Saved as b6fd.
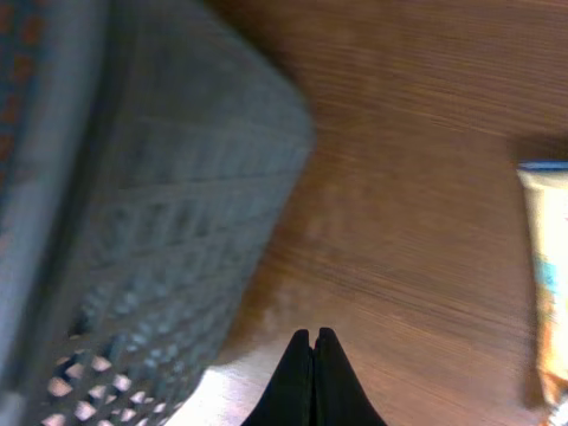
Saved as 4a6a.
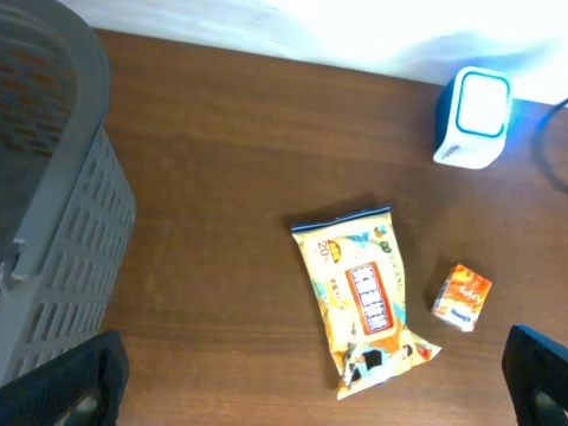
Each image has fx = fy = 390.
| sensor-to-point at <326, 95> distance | 586 mm. |
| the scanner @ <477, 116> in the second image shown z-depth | 526 mm. |
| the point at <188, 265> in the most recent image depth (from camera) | 504 mm. |
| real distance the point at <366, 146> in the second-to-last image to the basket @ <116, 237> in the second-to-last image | 236 mm. |
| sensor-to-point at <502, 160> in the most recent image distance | 584 mm. |
